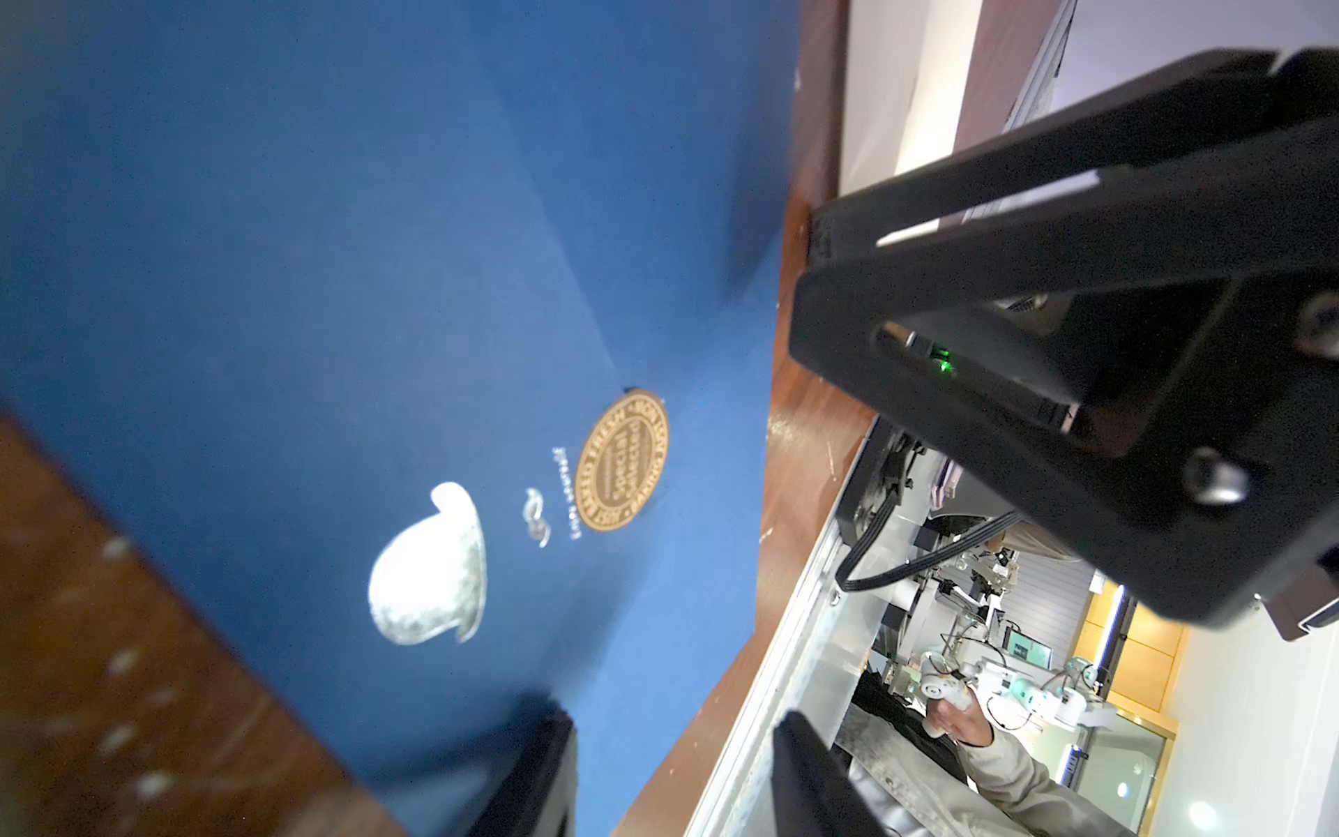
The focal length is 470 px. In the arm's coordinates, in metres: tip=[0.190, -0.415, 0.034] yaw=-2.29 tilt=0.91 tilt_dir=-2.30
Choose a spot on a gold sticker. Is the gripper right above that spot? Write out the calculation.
Gold sticker: pixel (622, 462)
Where the gripper would land: (598, 663)
Error right in the image ≈ 0.009 m
Error up in the image ≈ 0.045 m
Image right, in the arm's axes = (cos(yaw), sin(yaw)) = (cos(-2.29), sin(-2.29)) = (-0.659, -0.752)
Image up, in the arm's axes = (-sin(yaw), cos(yaw)) = (0.752, -0.659)
Move = error right · image right + error up · image up = 0.009 · (-0.659, -0.752) + 0.045 · (0.752, -0.659) = (0.028, -0.036) m
Target = tip + move = (0.190, -0.415) + (0.028, -0.036) = (0.218, -0.451) m
Length of the move = √(0.028² + (-0.036)²) = 0.046 m
Lined up (within 0.02 m)? 0.046 ≥ 0.02, so no
